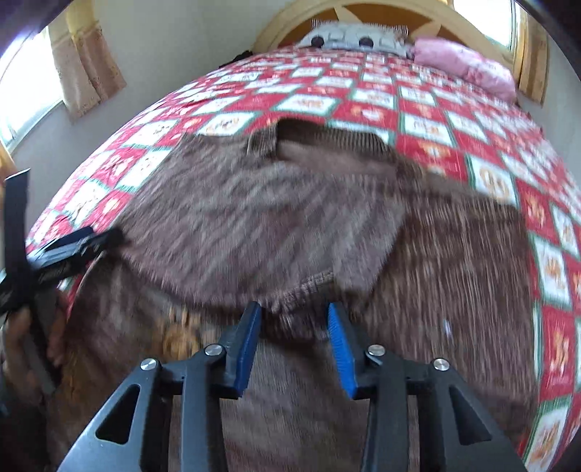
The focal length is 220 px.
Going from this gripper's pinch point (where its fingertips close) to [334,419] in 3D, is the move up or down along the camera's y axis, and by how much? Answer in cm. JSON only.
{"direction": "down", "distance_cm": 5.3}

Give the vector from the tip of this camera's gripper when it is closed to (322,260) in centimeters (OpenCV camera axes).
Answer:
(1.7, -3.0, 0.6)

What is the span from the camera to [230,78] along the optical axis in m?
0.524

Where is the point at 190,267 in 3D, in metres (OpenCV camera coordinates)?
(-0.073, 0.012, 0.146)

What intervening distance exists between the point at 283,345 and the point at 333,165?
6.41 inches

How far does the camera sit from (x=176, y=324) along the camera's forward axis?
5.18 inches

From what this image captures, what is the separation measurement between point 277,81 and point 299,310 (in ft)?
1.761

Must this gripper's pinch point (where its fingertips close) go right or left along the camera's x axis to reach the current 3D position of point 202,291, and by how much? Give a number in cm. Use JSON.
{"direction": "left", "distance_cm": 6.1}

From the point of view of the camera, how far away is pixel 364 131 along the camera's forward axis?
0.207 meters

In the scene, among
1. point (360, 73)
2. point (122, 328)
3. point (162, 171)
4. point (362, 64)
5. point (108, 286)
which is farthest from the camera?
point (362, 64)

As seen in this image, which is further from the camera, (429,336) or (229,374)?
(429,336)

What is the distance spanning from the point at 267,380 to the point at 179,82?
1947 mm

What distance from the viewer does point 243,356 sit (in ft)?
0.249

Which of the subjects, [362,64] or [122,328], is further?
[362,64]

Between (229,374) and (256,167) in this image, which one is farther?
(256,167)

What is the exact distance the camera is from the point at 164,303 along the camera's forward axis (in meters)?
0.140

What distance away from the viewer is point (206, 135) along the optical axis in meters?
0.246

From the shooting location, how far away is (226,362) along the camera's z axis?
0.071 m

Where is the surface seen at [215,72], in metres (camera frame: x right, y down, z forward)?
(-0.316, -0.722, 0.652)

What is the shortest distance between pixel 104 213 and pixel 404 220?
13.82 inches

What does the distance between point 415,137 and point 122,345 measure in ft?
1.255

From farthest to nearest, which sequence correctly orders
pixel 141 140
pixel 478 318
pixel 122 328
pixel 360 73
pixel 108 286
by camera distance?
pixel 360 73
pixel 141 140
pixel 108 286
pixel 122 328
pixel 478 318

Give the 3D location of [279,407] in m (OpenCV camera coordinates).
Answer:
(-0.008, 0.086, 0.100)

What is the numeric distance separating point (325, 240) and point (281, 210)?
41mm

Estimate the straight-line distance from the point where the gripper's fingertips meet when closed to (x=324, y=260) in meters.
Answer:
0.035

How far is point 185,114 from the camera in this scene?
36.0 cm

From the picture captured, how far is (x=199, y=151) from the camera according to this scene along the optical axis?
0.743ft
